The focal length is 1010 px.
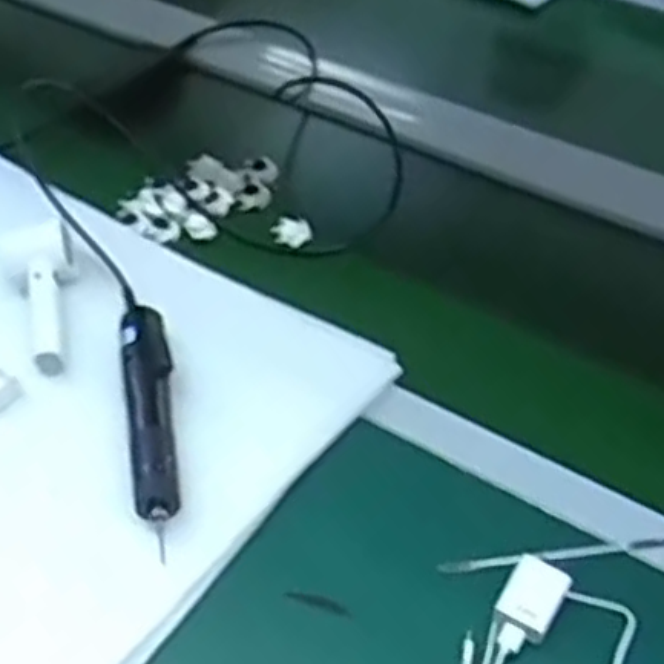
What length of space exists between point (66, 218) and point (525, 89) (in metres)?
0.788

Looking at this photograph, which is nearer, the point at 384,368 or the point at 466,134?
the point at 384,368

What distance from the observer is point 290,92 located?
1.096m

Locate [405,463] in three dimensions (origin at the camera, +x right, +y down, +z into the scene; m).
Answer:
(0.059, 0.105, 0.797)

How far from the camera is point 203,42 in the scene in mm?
1276

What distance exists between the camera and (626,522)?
72.4cm

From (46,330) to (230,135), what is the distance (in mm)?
479

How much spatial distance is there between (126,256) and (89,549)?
0.267 m

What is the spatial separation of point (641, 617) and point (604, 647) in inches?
1.31

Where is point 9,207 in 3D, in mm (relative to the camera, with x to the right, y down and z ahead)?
(-299, -115, 954)

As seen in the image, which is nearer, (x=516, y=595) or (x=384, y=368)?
(x=516, y=595)

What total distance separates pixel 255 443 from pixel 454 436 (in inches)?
6.25

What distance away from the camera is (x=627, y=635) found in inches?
25.78

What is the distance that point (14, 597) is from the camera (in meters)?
0.774

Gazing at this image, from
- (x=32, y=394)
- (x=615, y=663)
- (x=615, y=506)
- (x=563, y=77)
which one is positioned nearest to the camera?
(x=615, y=663)

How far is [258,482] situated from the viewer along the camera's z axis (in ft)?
2.563

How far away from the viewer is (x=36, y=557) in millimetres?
781

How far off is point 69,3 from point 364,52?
0.446 m

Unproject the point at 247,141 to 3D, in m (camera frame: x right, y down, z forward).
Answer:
(-0.101, -0.228, 1.230)

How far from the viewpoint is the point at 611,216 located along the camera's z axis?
39.54 inches

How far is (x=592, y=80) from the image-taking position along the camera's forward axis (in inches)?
53.41

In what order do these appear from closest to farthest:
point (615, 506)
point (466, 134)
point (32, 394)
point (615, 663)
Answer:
point (615, 663) → point (615, 506) → point (32, 394) → point (466, 134)

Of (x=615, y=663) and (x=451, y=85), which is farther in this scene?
(x=451, y=85)
